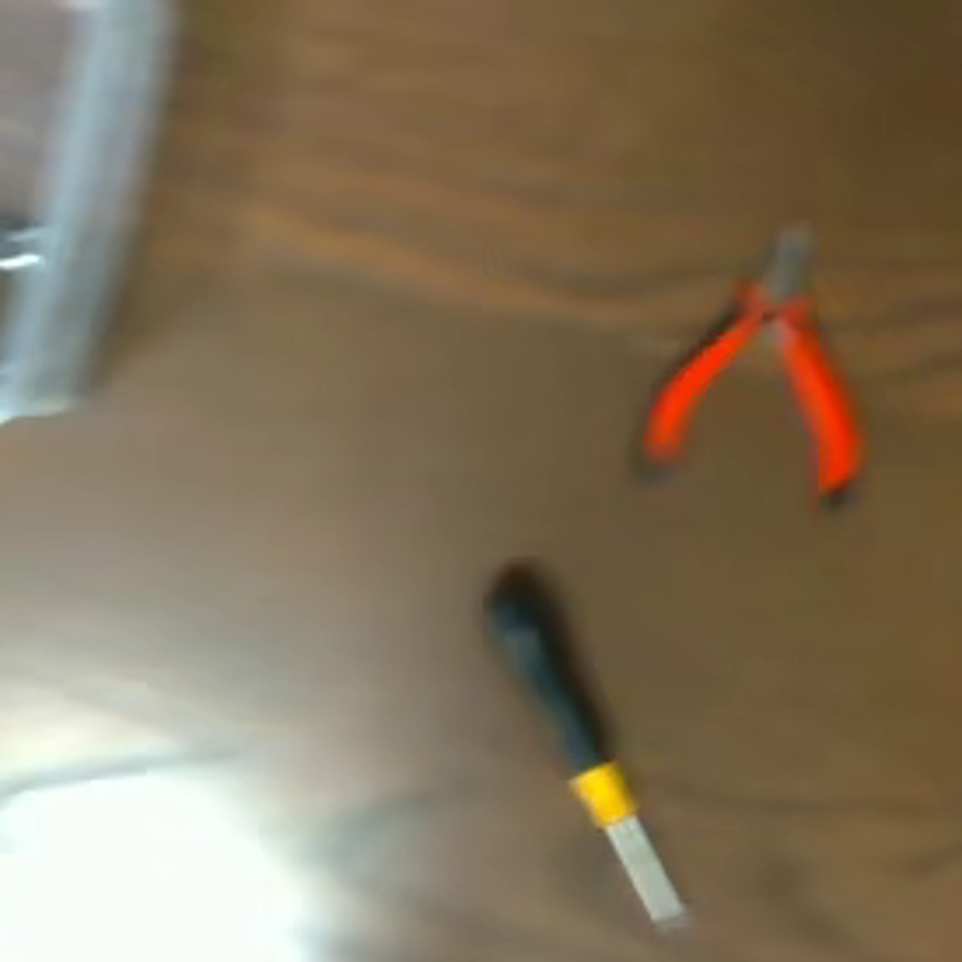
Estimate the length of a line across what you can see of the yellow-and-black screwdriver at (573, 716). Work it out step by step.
Real span ≈ 15.1 cm
Endpoints: (503, 575), (678, 925)
Span in pixels = √((678 - 503)² + (925 - 575)²) = 391 px
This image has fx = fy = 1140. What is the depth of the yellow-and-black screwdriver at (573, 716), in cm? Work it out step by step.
Depth = focal length · real span / span in pixels = 1140 · 15.1 / 391 = 44.0 cm
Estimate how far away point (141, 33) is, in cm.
42.6
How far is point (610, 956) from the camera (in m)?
0.437
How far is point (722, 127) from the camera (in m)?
0.431
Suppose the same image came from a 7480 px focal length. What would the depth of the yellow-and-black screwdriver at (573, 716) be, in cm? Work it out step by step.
Depth = focal length · real span / span in pixels = 7480 · 15.1 / 391 = 288.9 cm
